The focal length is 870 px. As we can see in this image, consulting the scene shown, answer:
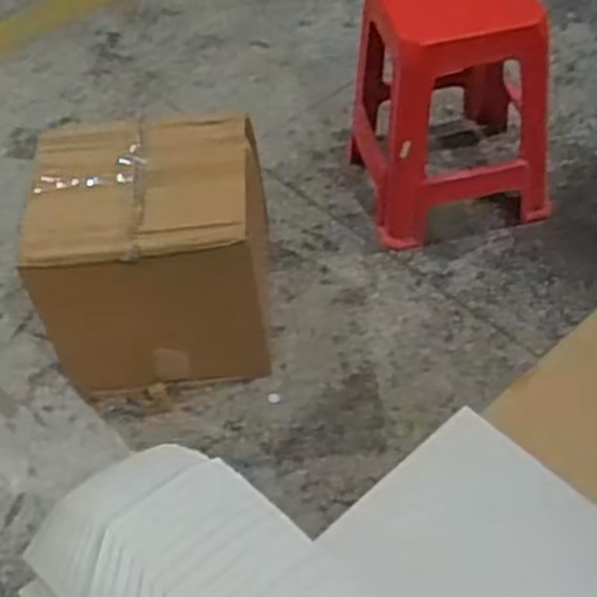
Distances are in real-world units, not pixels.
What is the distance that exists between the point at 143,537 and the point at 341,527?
0.506ft

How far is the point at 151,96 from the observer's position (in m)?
2.149

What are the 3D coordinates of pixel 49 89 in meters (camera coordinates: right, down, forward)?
(-0.616, -0.517, 2.183)

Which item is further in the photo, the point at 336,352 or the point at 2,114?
the point at 2,114

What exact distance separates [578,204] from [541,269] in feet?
0.625

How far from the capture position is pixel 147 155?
1.509 m

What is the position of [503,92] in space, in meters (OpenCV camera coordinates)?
(0.451, -0.454, 1.909)

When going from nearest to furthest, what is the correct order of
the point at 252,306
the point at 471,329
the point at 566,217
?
the point at 252,306
the point at 471,329
the point at 566,217

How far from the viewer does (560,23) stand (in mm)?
2196

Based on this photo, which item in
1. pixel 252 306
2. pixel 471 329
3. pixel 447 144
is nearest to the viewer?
pixel 252 306

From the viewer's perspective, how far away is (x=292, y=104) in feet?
6.806

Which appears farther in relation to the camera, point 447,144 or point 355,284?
point 447,144

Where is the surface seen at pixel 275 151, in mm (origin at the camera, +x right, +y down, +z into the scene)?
(-51, -336, 1993)

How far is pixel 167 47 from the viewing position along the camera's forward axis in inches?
90.07

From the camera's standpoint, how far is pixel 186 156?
1.496m

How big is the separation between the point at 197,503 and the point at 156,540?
42 millimetres

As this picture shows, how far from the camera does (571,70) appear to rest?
2.119 metres

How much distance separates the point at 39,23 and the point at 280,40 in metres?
0.665

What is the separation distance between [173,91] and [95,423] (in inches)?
37.28

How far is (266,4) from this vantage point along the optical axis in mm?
2365

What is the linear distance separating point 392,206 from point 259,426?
517 mm

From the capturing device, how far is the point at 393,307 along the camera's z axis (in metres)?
1.697

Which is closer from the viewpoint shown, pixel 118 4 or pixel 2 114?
pixel 2 114
